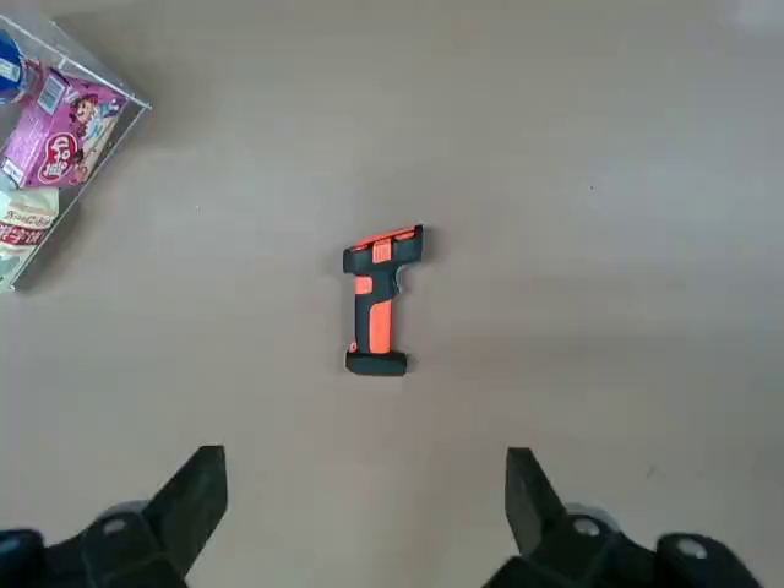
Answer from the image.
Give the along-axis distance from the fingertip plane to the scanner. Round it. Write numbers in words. Forty-three centimetres
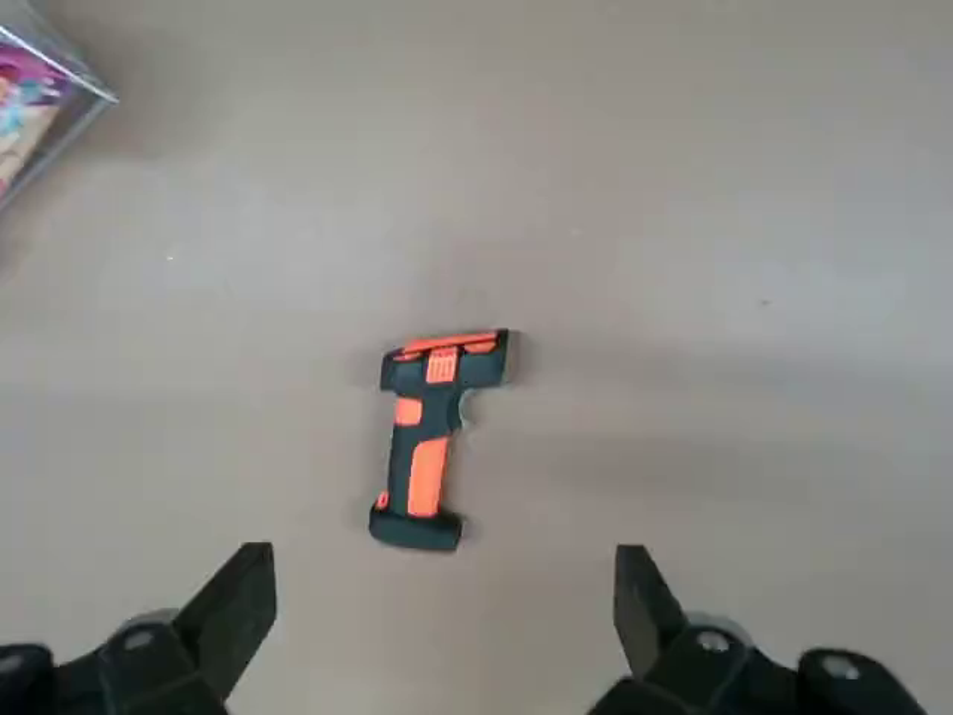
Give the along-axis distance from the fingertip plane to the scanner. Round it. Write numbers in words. Thirty centimetres
